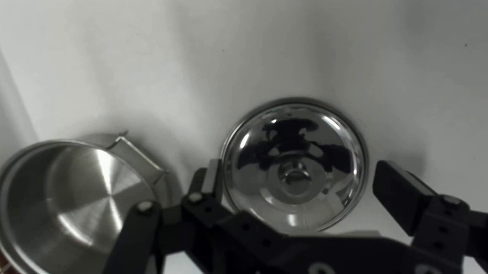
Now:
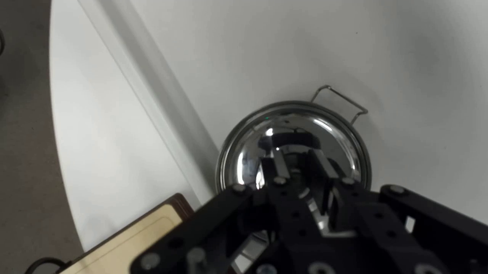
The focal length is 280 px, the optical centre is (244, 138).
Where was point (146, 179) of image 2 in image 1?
out of view
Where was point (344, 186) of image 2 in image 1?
on the gripper
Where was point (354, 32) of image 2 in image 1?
[217, 47]
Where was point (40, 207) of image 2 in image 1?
out of view
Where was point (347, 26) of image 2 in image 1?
[211, 35]
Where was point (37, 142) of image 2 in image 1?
out of view
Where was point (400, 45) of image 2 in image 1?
[267, 79]
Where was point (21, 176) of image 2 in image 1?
out of view
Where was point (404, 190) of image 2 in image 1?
on the gripper
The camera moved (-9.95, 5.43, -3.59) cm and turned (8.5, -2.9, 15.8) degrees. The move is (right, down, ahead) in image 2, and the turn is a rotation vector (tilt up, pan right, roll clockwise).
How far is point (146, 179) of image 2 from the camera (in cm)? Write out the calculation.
Same point in image 1: out of view, so can't triangulate
Estimated depth ≈ 23.6 cm
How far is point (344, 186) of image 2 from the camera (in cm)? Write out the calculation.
Same point in image 1: it moves with the camera, so can't triangulate
Estimated depth ≈ 12.8 cm
